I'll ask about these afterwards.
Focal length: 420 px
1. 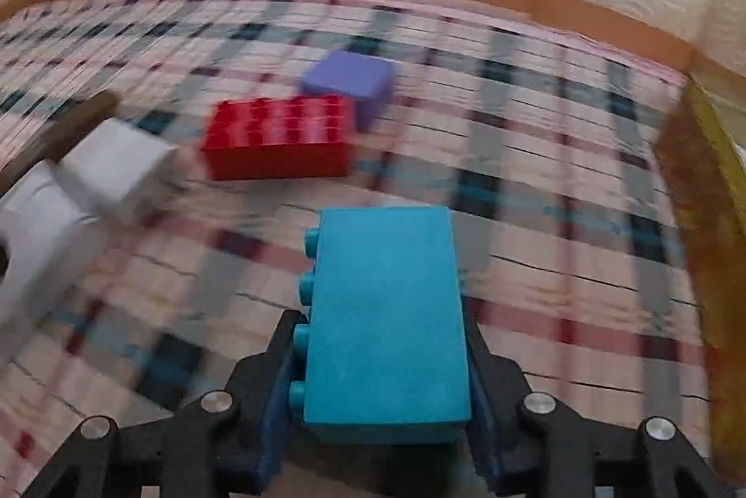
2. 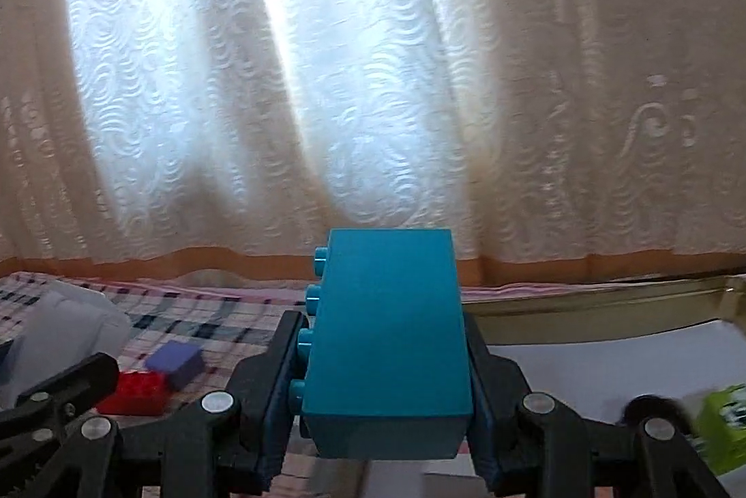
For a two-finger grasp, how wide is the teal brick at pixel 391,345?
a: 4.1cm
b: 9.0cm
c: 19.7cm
a

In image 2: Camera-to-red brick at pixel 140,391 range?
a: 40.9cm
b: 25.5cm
b

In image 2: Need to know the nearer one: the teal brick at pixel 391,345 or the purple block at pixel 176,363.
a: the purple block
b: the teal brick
b

